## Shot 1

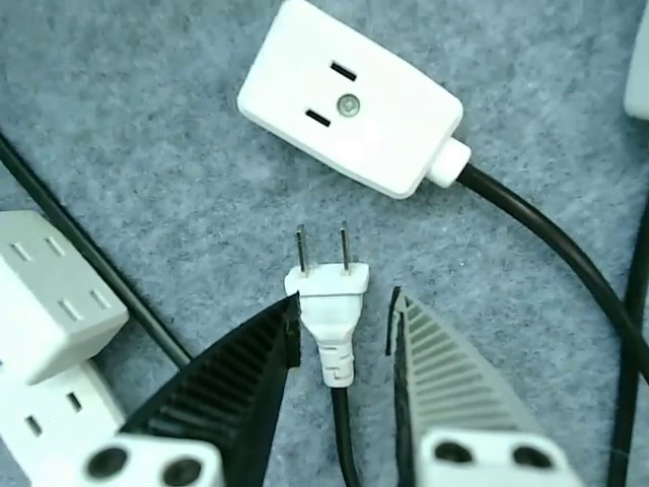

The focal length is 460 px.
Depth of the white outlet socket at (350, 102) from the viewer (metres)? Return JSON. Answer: {"value_m": 0.110}
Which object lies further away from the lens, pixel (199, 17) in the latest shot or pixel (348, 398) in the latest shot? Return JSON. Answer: {"value": "pixel (348, 398) in the latest shot"}
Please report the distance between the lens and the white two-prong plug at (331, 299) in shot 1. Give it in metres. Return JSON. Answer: {"value_m": 0.133}
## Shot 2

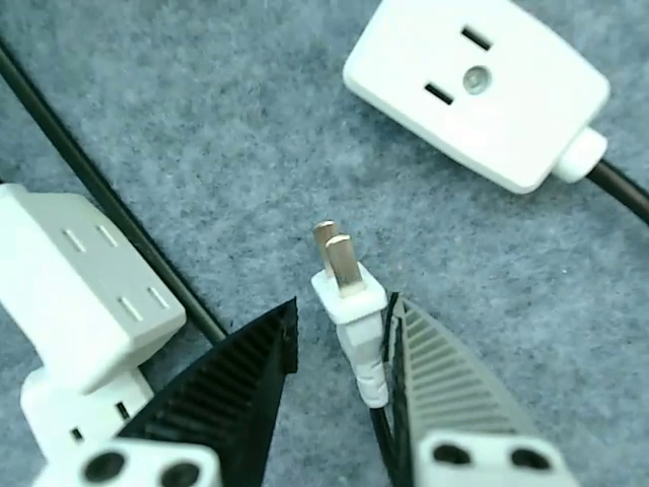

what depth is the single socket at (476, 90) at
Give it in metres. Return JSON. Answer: {"value_m": 0.093}
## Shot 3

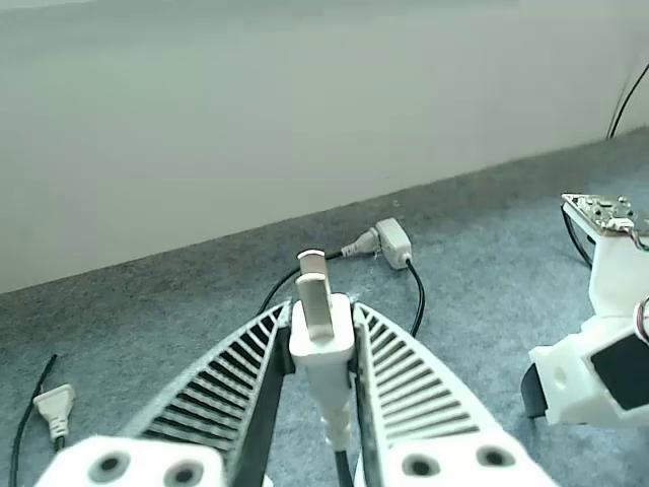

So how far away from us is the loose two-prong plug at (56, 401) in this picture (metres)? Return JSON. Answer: {"value_m": 0.317}
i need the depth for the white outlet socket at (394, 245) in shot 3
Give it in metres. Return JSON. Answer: {"value_m": 0.419}
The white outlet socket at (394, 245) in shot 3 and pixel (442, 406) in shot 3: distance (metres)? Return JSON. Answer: {"value_m": 0.336}
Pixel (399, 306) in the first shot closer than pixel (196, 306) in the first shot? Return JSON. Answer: {"value": true}
